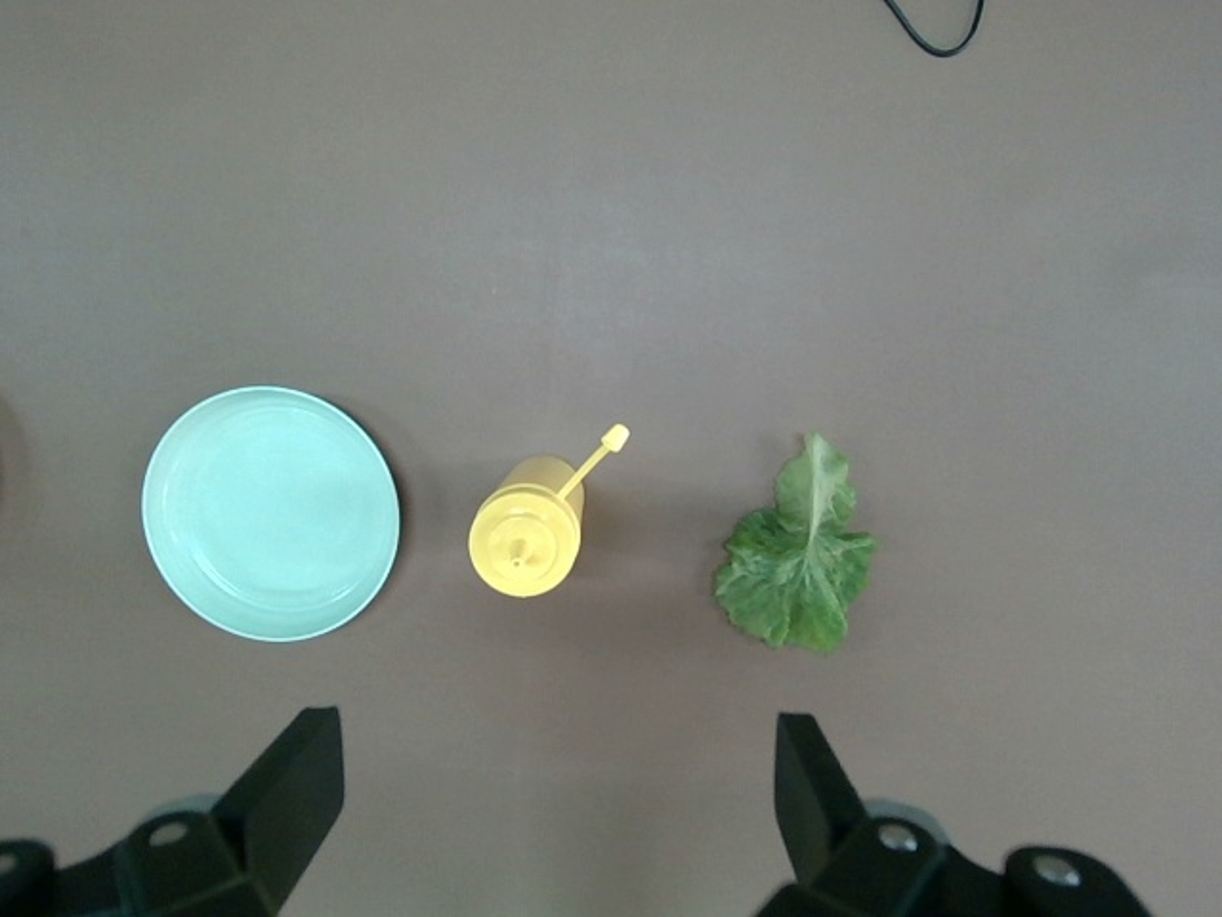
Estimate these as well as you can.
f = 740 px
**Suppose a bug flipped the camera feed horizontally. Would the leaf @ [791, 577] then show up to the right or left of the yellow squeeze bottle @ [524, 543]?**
left

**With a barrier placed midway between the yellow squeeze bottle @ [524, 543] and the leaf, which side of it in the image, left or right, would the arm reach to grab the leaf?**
right

